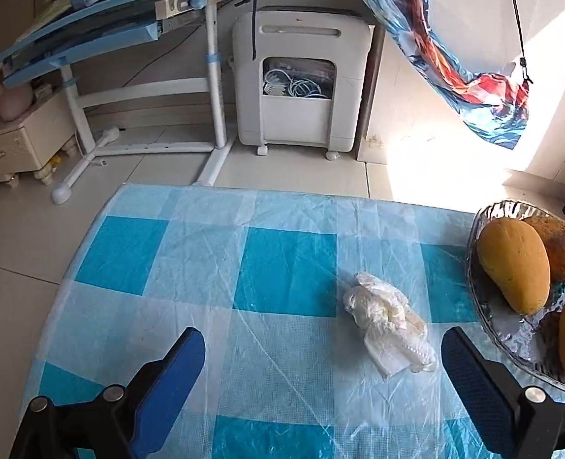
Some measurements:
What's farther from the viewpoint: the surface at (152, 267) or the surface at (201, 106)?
The surface at (201, 106)
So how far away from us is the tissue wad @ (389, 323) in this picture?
0.126 meters
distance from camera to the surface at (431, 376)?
0.126 meters
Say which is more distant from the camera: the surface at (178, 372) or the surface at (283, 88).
The surface at (283, 88)
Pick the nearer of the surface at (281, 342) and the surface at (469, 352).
The surface at (469, 352)
